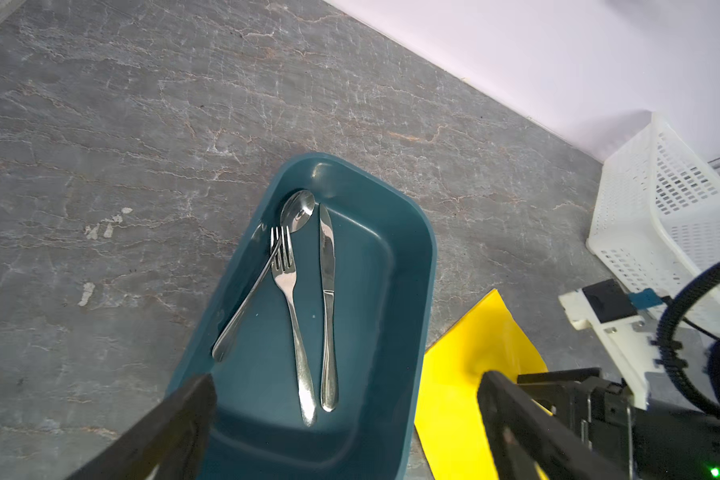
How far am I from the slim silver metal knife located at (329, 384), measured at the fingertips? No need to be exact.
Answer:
0.17 meters
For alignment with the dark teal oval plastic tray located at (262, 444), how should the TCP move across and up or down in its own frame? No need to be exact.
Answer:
left 0.06 meters; down 0.14 meters
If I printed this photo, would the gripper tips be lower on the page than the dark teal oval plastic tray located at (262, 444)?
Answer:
no
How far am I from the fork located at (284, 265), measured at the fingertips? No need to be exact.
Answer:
0.18 meters
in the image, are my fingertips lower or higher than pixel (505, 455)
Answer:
higher
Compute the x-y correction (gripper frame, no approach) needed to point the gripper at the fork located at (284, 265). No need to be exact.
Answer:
left 0.05 meters; down 0.06 meters
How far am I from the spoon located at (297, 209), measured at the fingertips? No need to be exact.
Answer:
0.20 meters
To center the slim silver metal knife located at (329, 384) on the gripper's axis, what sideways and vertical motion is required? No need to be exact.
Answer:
left 0.01 meters; down 0.14 meters
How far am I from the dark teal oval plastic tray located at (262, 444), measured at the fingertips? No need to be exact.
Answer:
0.17 meters
